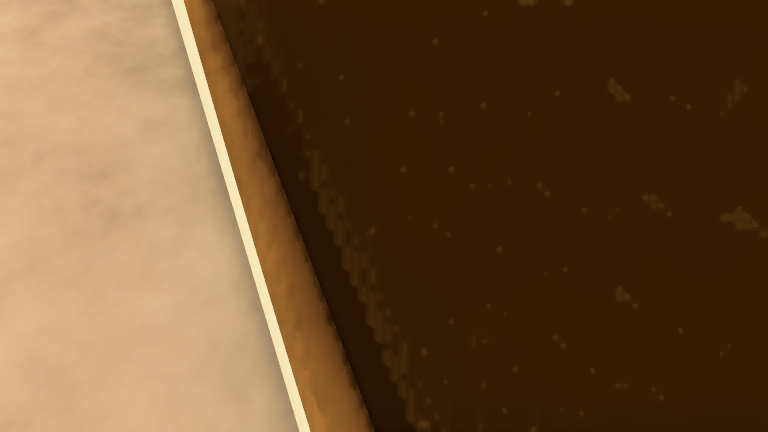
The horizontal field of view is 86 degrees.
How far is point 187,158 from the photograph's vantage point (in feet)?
2.718

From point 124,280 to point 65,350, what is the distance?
0.403 feet

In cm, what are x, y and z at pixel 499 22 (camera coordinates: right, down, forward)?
(4.0, -6.7, 14.3)

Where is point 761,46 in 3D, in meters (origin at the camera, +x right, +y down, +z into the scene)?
(0.073, -0.033, 0.080)

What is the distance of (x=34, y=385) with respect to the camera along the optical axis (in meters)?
0.581

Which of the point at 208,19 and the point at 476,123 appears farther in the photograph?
the point at 208,19

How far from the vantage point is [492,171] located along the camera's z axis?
0.170m

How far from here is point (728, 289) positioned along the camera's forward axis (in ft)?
0.321

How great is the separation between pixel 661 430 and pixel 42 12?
1387 millimetres

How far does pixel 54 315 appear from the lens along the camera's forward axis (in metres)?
0.635

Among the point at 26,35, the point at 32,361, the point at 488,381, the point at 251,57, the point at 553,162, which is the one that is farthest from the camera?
the point at 26,35

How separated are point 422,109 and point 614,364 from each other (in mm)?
138

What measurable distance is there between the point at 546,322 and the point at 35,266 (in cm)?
80.7

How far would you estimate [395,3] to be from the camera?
206 millimetres

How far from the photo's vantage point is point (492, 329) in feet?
0.676

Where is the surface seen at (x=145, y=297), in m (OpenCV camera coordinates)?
(-0.383, 0.131, 0.668)

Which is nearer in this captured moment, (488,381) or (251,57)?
(488,381)

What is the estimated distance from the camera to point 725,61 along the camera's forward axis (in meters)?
0.086

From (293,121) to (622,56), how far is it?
0.471m

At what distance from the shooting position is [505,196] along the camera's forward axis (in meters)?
0.167

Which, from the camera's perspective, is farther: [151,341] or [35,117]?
[35,117]

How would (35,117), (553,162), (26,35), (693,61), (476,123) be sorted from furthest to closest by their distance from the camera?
1. (26,35)
2. (35,117)
3. (476,123)
4. (553,162)
5. (693,61)

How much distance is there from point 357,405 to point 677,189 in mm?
606
